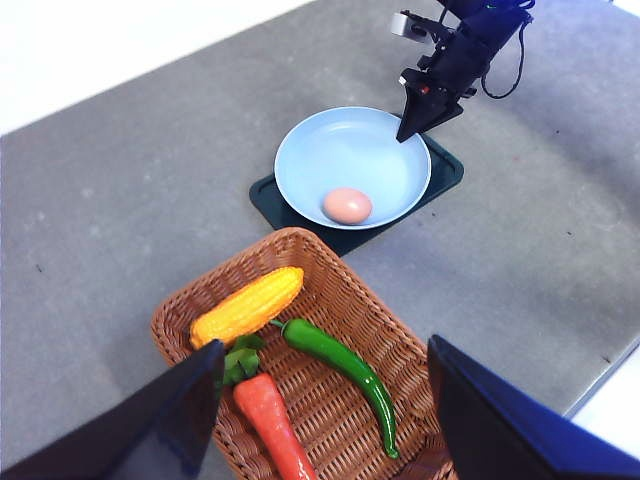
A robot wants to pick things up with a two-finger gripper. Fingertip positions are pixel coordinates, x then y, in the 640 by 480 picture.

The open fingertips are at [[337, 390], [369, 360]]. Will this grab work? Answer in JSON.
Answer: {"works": true}

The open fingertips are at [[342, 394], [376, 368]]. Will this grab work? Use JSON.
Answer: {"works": true}

